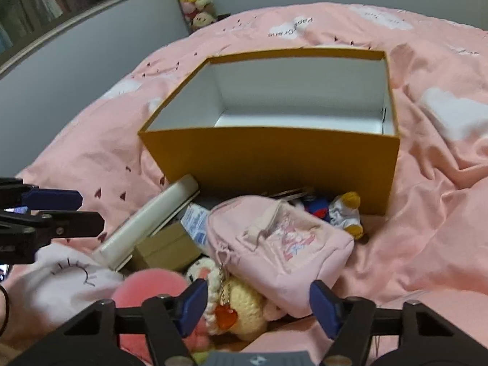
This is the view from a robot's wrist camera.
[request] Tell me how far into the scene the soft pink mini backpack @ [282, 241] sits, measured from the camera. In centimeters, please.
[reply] approx. 20.9 centimeters
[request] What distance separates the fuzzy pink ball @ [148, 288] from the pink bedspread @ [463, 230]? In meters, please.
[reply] approx. 0.273 meters
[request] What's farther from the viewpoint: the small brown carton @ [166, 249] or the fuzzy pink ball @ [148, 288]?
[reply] the small brown carton
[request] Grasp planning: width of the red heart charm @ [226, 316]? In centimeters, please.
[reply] approx. 1.9 centimeters
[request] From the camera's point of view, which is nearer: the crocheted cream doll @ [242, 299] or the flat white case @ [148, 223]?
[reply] the crocheted cream doll
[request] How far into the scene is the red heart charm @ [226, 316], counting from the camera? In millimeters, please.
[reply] approx. 198 millimeters
